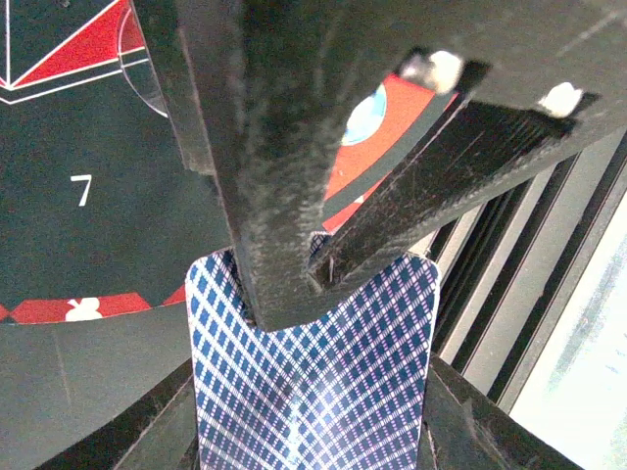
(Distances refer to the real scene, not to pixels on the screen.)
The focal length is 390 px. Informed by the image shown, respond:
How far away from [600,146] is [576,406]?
153 mm

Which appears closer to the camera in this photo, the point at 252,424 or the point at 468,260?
the point at 252,424

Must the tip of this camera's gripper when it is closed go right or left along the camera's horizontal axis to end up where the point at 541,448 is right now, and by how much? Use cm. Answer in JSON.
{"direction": "right", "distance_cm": 3.1}

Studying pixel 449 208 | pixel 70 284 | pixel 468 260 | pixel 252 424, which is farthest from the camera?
pixel 468 260

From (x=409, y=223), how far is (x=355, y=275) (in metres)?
0.015

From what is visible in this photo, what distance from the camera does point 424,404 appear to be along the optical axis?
0.257 ft

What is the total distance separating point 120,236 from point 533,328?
22.3 centimetres

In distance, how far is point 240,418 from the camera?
81 millimetres

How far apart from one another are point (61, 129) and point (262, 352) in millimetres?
145

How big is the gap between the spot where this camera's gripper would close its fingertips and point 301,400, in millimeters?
11

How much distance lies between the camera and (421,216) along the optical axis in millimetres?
64

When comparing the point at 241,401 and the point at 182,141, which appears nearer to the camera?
the point at 241,401

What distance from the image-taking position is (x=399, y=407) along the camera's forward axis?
80 mm

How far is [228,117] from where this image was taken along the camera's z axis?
34 millimetres

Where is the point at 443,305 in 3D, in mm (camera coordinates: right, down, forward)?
(71, 37, 211)

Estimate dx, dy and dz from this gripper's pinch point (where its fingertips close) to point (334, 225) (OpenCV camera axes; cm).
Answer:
(0.9, -3.9, 9.3)

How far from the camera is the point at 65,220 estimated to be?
165 mm

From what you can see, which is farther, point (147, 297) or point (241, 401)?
point (147, 297)

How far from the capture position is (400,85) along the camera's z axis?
0.621ft

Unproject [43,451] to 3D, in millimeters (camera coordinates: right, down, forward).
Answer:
(-123, 97, 173)

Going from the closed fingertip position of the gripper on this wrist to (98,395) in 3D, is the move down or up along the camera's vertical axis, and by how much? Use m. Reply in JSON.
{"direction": "down", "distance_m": 0.040}

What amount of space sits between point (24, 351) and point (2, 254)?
44mm

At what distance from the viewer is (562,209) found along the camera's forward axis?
214 mm

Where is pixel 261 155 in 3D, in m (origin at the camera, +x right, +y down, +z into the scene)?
(-0.005, -0.008, 0.036)

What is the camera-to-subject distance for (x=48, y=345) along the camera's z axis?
169 mm

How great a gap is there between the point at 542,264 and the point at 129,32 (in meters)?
0.238

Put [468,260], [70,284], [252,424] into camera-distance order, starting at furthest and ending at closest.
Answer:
[468,260] > [70,284] > [252,424]
